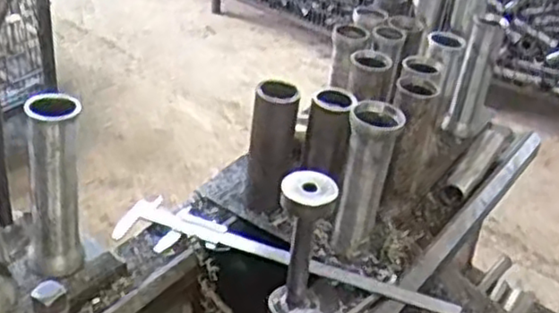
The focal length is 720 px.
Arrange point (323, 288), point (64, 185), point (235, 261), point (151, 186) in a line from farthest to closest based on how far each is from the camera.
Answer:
point (151, 186) > point (235, 261) > point (323, 288) > point (64, 185)

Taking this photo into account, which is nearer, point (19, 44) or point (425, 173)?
point (425, 173)

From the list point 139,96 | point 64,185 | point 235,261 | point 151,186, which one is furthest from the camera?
point 139,96

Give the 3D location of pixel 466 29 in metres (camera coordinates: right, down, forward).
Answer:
(0.268, -0.182, 1.031)

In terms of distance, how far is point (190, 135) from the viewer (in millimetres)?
2415

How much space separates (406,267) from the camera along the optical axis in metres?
0.833

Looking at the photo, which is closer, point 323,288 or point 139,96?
point 323,288

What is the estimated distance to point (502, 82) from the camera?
8.889 ft

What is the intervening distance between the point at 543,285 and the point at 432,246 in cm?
134.3

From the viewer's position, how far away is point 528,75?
8.479 ft

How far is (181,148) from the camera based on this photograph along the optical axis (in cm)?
236.6

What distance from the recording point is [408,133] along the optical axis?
2.707ft

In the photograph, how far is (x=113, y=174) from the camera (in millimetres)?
2296

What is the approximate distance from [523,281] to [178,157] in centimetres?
111.6

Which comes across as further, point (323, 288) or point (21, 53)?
point (21, 53)

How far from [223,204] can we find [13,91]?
158.5cm

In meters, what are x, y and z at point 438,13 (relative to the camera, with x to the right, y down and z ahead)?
(0.235, -0.211, 1.060)

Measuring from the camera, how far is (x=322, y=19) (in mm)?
2846

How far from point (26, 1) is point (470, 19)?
5.263ft

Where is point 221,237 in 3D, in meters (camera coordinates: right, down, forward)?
(-0.068, 0.095, 0.840)

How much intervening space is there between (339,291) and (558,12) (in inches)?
73.44

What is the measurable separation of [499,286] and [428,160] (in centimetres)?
34.1

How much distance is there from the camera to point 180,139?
240.5 centimetres
